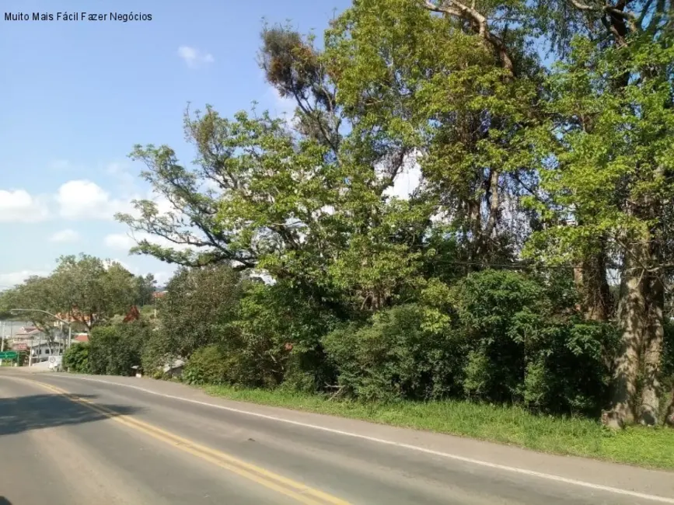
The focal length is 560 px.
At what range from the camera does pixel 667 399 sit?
13.5 metres

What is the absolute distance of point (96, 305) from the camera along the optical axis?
6131cm

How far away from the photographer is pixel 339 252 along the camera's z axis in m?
18.3

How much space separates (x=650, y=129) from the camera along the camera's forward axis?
10523 millimetres

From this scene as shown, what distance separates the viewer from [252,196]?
64.6ft

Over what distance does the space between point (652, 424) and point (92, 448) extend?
11.9 meters

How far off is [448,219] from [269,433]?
391 inches

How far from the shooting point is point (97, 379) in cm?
3250

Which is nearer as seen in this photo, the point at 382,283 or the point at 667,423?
the point at 667,423

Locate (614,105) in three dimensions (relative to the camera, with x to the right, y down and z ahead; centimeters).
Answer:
(551, -292, 1113)

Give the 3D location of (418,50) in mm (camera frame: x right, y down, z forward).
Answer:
(2603, -6458, 17891)

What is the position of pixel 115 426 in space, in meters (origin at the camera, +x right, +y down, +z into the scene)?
(-4.98, 3.92, 12.61)

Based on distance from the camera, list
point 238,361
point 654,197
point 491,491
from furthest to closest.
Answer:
point 238,361 > point 654,197 > point 491,491

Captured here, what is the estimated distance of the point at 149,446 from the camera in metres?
10.1

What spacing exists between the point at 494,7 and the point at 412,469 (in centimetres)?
1546

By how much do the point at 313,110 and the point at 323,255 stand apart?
8998mm

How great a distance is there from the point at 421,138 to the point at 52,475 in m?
13.3

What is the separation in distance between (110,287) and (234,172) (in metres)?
45.4

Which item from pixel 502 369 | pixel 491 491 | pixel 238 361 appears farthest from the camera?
pixel 238 361

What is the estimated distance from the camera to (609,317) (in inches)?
612

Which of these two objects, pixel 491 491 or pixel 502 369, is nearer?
pixel 491 491

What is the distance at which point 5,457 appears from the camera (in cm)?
934

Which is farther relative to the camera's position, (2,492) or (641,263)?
(641,263)
